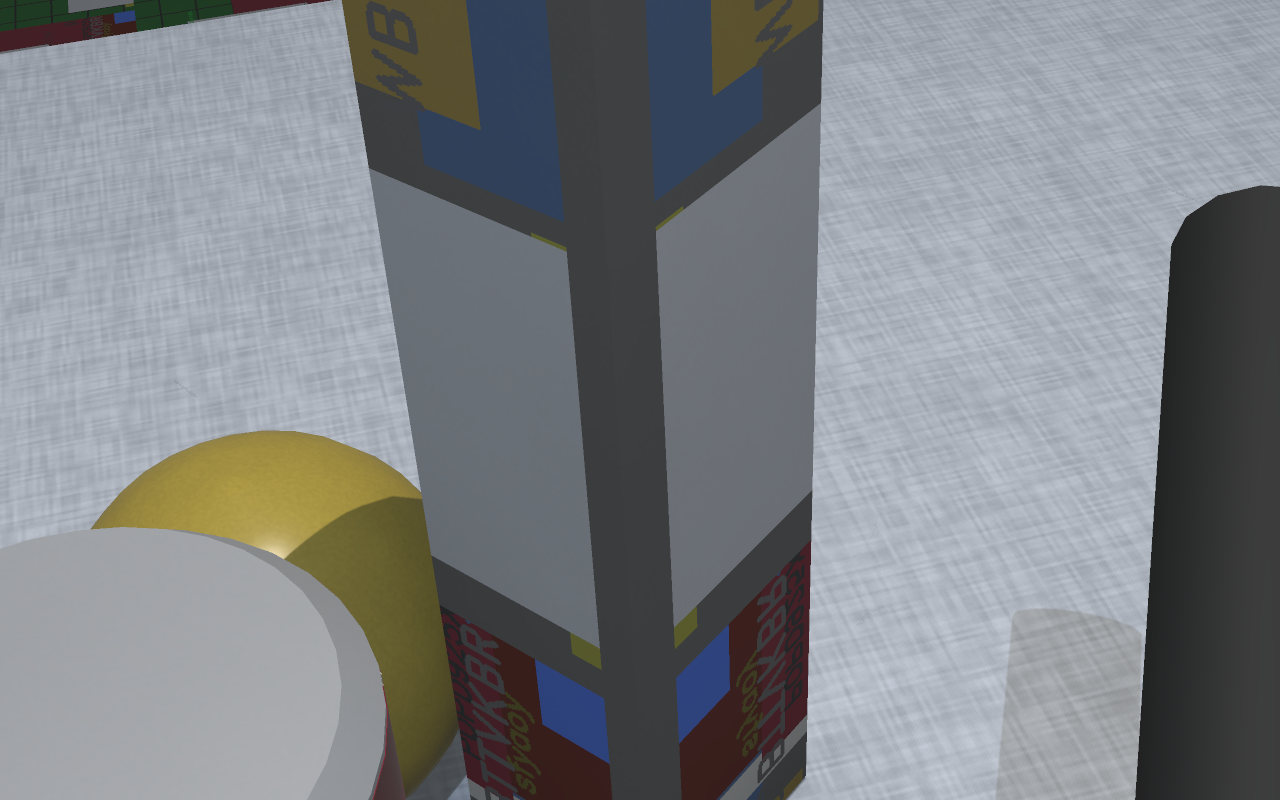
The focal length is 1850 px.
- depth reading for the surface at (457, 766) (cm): 34
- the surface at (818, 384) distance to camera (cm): 41
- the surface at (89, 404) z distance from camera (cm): 42
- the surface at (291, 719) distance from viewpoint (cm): 19
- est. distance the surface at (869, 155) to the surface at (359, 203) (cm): 13
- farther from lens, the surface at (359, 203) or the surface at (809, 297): surface at (359, 203)
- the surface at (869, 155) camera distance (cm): 49
